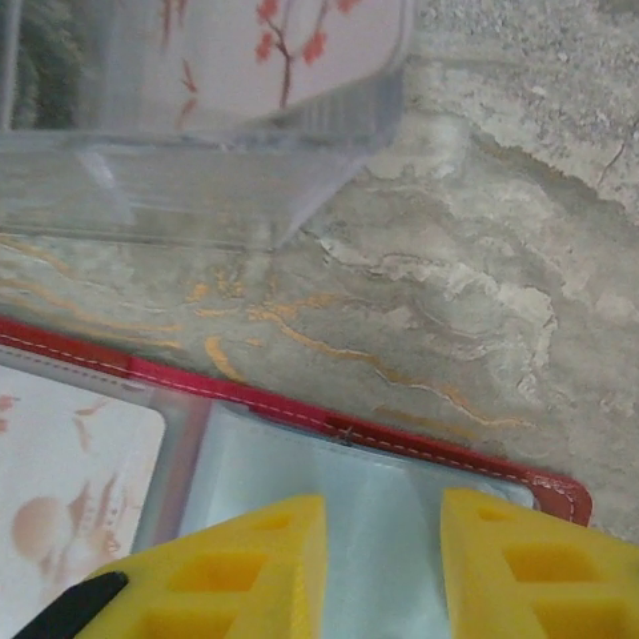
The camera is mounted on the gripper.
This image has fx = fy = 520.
The pale pink VIP card at pixel column 52, row 459 sideways from the fingers: how far (centimeters)? Tell me briefly.
I'd say 6.9 cm to the left.
Give the depth of the pale pink VIP card at pixel column 52, row 459 relative to the camera. (Unit: centimeters) Tell me briefly.
Maybe 10.7 cm.
